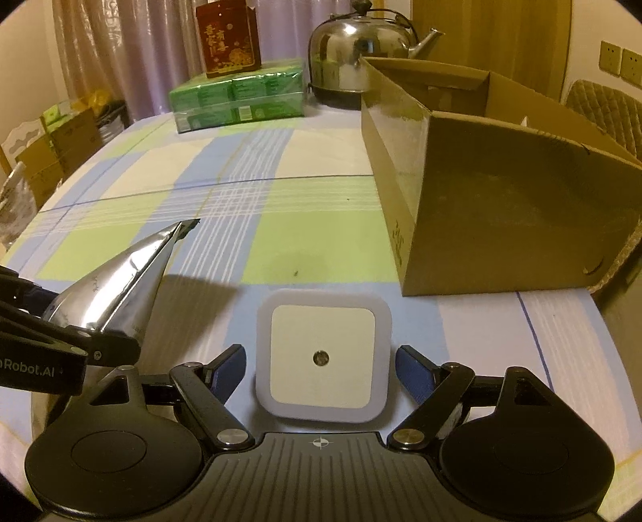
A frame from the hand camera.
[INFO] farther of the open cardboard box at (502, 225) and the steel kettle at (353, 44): the steel kettle
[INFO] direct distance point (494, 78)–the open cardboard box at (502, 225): 34.3 cm
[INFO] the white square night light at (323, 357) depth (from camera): 11.8 cm
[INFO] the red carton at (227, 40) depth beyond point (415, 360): 30.7 cm
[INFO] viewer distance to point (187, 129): 49.8 cm
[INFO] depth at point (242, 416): 14.6 cm
